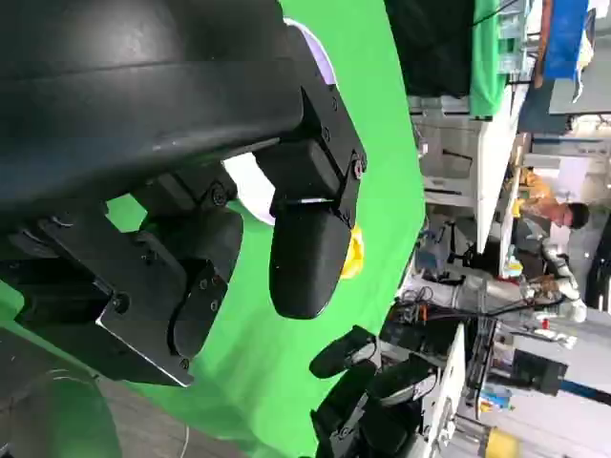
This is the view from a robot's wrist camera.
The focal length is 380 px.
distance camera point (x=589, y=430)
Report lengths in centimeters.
That's 263.8 cm.

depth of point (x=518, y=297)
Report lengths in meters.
Maybe 2.405 m.

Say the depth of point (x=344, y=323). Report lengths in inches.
Looks like 22.9 in.

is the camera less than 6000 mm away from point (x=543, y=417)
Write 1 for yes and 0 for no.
1

